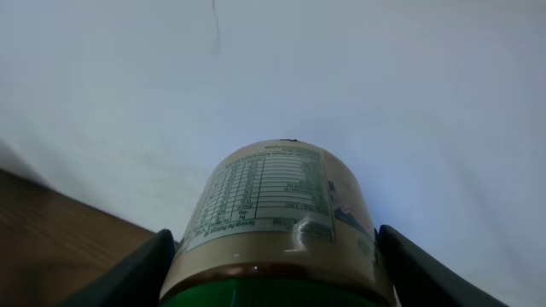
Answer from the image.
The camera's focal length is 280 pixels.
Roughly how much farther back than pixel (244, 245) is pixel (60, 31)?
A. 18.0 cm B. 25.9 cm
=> A
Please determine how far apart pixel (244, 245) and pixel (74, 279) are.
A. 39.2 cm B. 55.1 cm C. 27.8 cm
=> A
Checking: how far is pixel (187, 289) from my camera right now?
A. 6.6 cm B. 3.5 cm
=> A
